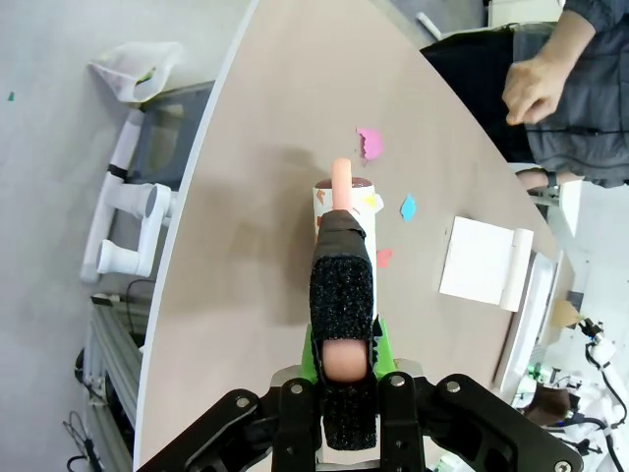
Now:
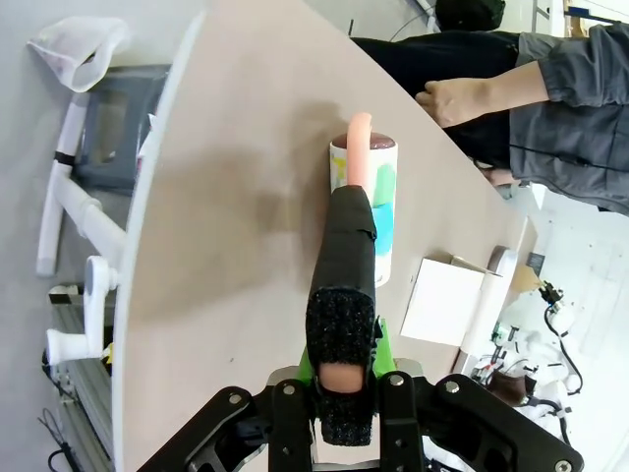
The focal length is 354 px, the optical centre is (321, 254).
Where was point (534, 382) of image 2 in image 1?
[577, 398]
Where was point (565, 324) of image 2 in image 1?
[607, 355]
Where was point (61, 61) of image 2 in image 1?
[120, 80]
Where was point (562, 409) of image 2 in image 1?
[608, 426]
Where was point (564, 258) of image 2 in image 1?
[602, 296]
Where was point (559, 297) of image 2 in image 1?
[599, 329]
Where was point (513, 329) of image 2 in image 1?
[555, 371]
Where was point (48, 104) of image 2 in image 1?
[105, 121]
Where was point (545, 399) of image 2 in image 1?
[590, 417]
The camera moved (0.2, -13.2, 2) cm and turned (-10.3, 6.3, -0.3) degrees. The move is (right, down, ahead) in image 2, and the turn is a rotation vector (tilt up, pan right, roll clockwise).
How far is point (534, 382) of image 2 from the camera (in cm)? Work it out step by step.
In image 1: (577, 398)
Lens distortion: too large to triangulate
Depth by eye ≈ 100.0 cm
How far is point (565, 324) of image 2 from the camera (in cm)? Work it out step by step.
In image 1: (607, 355)
Lens distortion: too large to triangulate
Depth by eye ≈ 184.5 cm
